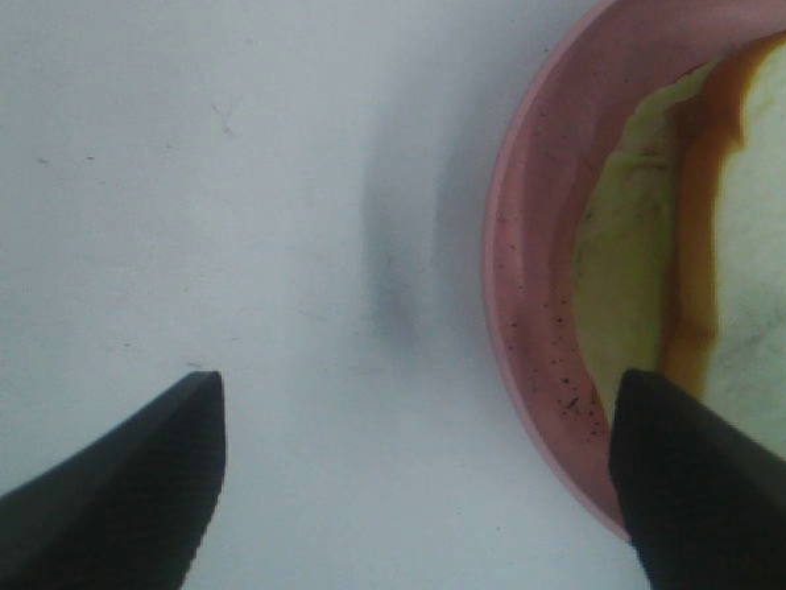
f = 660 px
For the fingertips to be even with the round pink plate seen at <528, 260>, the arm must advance 4 in.
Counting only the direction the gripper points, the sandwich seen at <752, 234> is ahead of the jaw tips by 3 in.
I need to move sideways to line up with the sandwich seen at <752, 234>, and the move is 4 in to the right.
